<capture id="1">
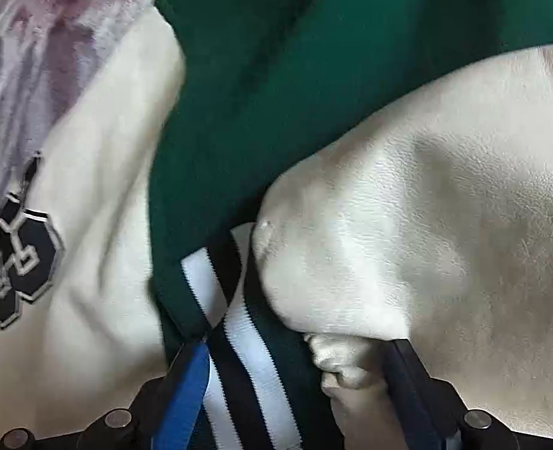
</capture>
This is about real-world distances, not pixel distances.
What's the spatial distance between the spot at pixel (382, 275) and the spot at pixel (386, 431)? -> roughly 0.046 m
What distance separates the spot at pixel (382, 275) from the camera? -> Looks like 0.100 m.
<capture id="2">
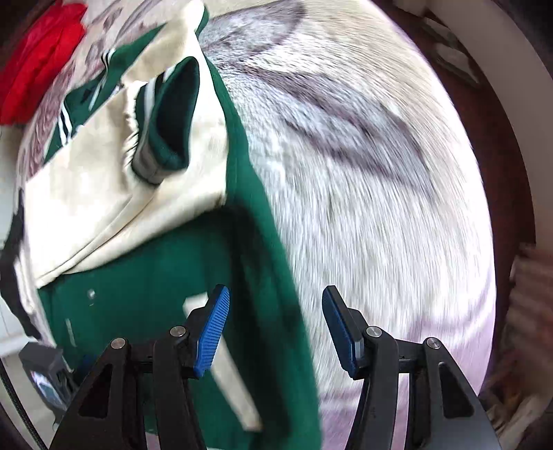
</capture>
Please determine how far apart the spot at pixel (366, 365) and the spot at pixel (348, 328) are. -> They're about 0.019 m apart.
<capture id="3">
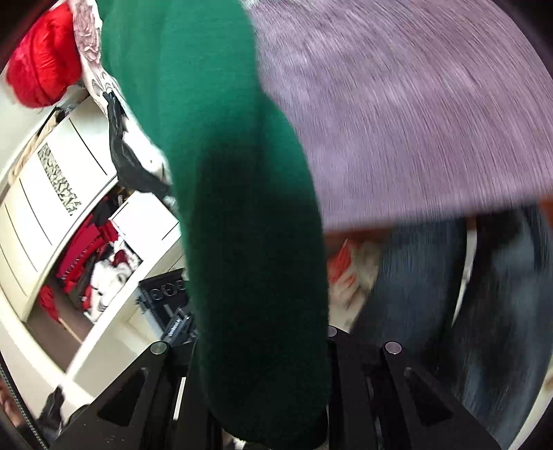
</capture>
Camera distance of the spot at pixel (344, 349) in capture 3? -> It's 0.070 m away.
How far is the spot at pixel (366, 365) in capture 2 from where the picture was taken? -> 0.060 m, roughly.
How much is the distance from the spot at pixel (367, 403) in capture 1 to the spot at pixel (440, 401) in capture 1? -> roughly 0.026 m
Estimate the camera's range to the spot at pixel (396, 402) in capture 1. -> I'd say 0.086 m.
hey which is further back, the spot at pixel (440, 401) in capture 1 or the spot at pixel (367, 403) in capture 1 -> The spot at pixel (367, 403) in capture 1 is the farther one.
